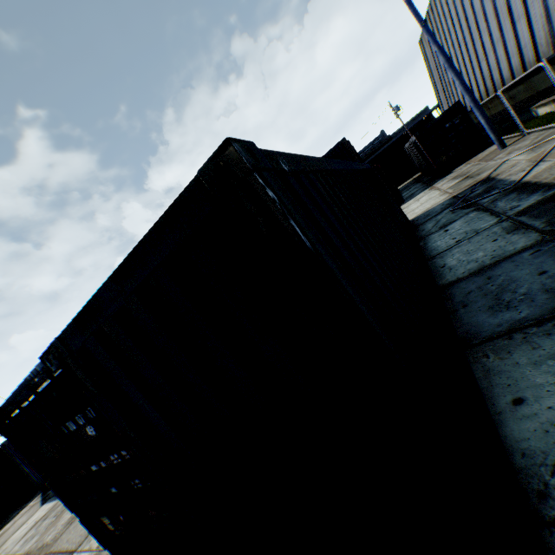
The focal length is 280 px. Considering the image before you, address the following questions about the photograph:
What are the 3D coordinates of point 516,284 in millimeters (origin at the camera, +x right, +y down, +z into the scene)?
(3437, 94, 3992)

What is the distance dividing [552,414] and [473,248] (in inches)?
172

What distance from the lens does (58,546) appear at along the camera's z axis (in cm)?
657

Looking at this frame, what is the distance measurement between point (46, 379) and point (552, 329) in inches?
214

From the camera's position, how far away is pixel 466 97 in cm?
1214

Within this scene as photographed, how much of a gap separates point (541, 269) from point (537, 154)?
23.5ft

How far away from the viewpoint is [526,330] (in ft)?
10.4

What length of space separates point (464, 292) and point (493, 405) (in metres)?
2.43

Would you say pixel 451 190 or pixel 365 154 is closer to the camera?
pixel 451 190

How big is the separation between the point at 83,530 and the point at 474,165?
1918 centimetres

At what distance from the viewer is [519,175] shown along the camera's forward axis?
25.9 ft

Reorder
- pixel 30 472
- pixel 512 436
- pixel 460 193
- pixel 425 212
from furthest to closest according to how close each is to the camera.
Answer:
pixel 30 472
pixel 425 212
pixel 460 193
pixel 512 436

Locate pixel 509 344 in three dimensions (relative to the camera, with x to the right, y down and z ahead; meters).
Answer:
(2.65, 0.77, 3.17)

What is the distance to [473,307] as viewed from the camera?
13.7 ft

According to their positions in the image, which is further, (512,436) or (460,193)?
(460,193)

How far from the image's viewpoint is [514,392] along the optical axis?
8.74 ft

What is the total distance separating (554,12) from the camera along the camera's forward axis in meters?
10.8

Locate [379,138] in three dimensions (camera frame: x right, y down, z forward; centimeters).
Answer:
(2072, -2831, 5644)

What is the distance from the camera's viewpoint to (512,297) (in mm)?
3793

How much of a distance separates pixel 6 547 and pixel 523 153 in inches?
867

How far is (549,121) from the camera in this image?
11203 mm

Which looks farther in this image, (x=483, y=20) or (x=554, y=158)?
(x=483, y=20)

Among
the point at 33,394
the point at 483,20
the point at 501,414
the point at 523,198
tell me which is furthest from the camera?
the point at 483,20
